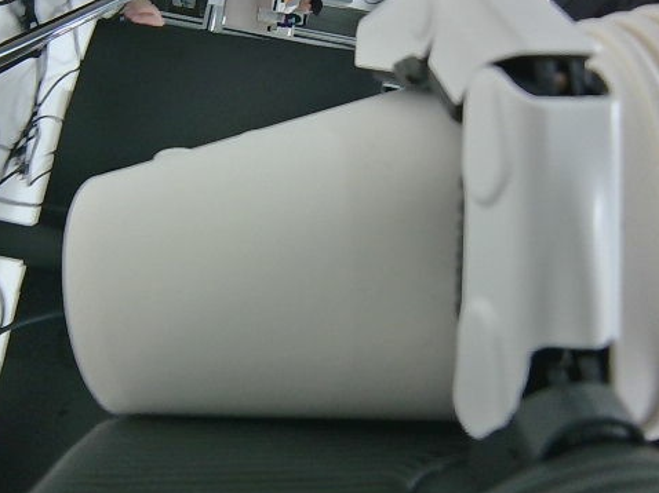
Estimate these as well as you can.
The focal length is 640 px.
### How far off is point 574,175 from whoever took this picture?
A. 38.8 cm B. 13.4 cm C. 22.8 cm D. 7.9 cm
D.

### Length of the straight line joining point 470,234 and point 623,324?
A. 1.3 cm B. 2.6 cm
B.

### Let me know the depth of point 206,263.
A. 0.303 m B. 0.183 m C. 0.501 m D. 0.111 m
D.

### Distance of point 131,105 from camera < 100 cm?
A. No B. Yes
B.

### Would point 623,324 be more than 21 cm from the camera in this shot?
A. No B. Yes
A.

